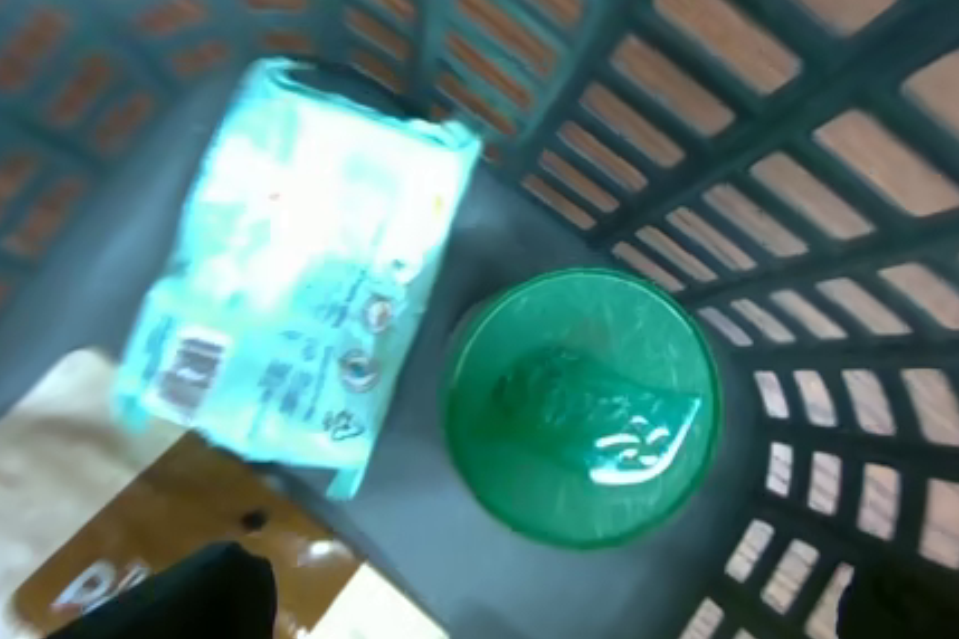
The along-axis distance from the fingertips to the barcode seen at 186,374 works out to 4 in.
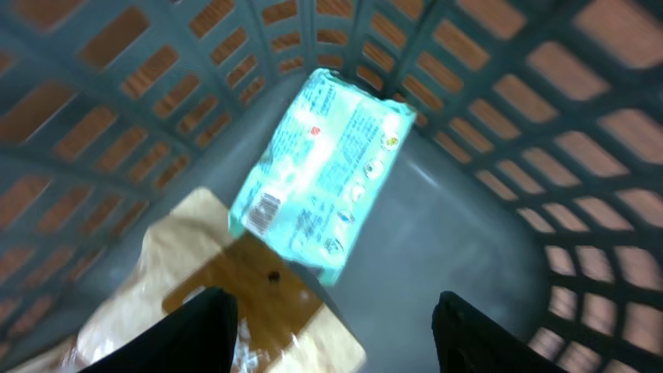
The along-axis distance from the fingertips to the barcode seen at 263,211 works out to 4 in.
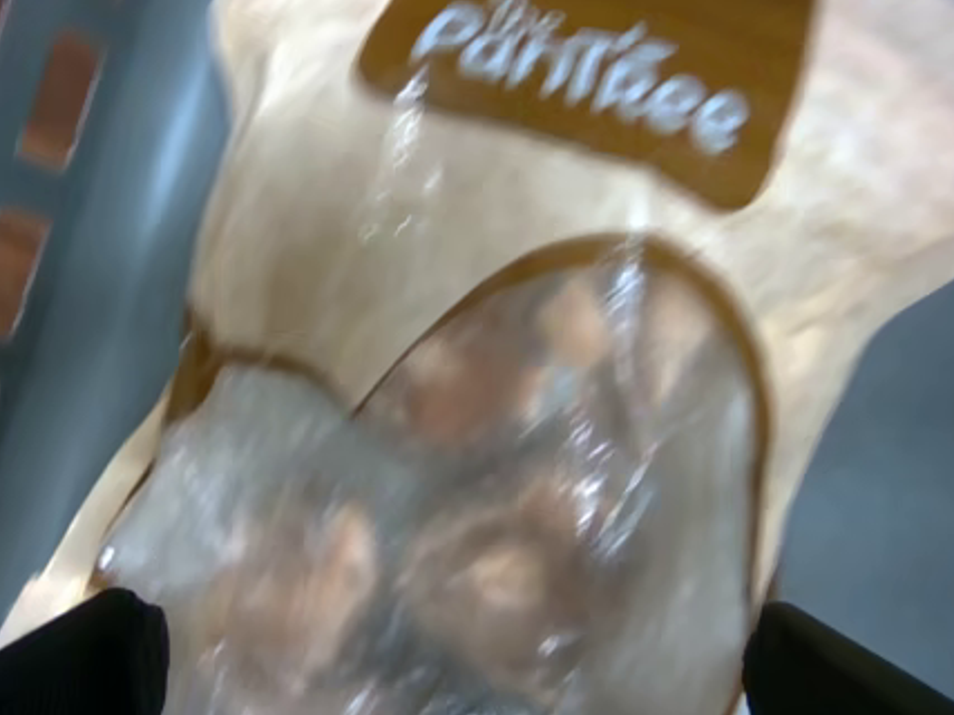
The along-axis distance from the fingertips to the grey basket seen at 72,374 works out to 3 in.
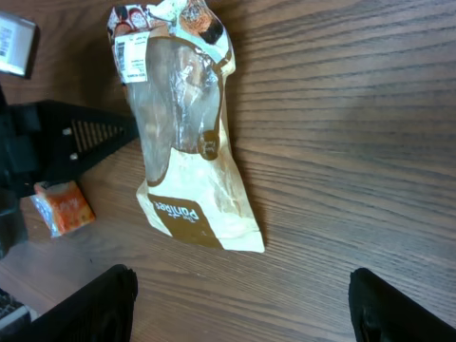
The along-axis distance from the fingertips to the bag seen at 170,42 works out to 7 in.
